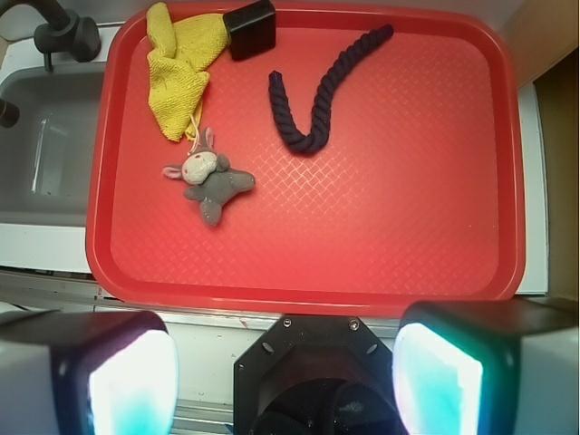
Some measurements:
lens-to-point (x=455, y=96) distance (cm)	29.0
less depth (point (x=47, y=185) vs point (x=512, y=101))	point (x=512, y=101)
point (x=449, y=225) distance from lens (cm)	28.0
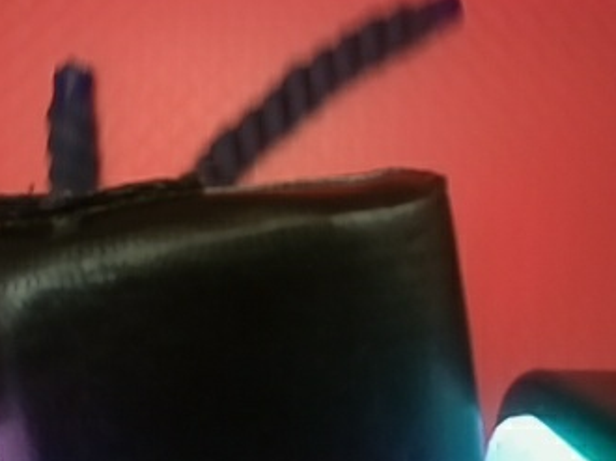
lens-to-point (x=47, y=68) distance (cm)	20.3
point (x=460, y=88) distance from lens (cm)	22.6
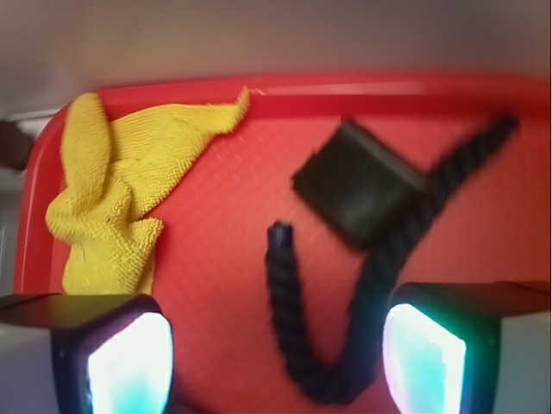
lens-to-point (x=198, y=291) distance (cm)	16.2
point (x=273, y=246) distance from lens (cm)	15.1
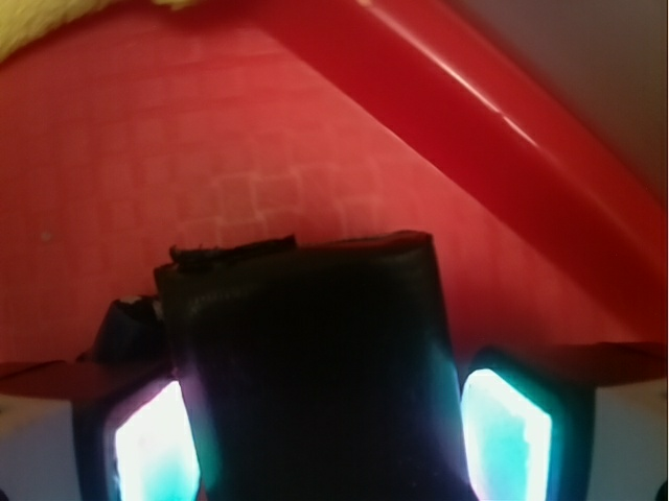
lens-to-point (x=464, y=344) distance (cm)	9.9
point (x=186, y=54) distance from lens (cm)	9.0
